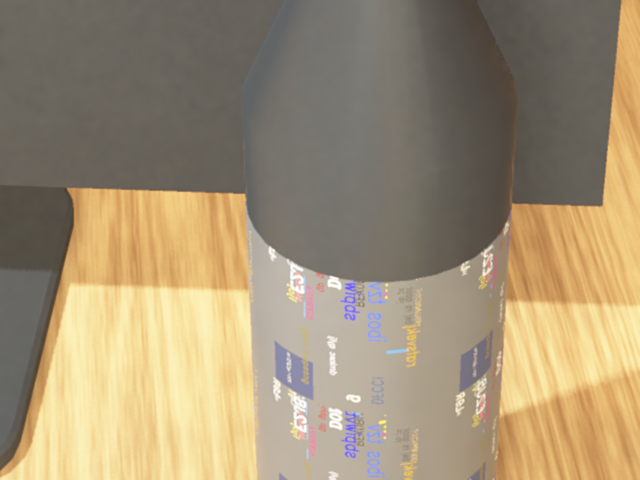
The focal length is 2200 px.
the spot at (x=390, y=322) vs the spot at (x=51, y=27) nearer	The spot at (x=390, y=322).
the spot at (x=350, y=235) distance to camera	0.589m.
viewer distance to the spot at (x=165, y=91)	0.729m.
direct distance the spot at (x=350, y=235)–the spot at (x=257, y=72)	0.051m.
